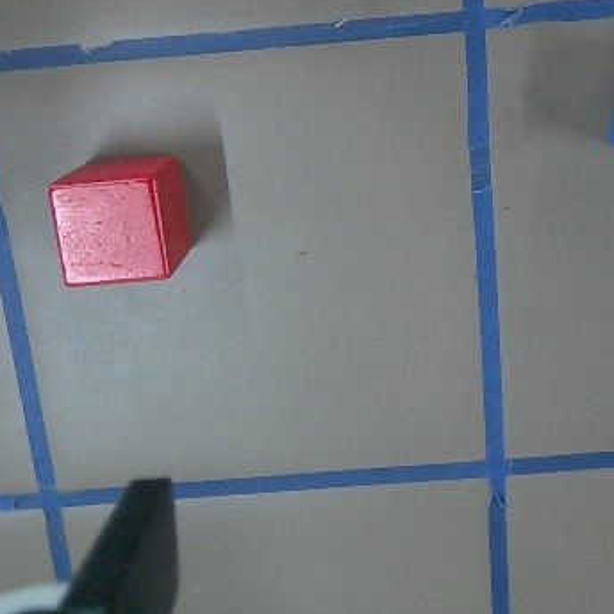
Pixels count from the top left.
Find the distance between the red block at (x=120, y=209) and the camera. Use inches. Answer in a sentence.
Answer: The red block at (x=120, y=209) lies at roughly 14.4 inches from the camera.
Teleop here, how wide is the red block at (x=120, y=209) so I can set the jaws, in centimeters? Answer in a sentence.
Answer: The width of the red block at (x=120, y=209) is 6.2 centimeters.
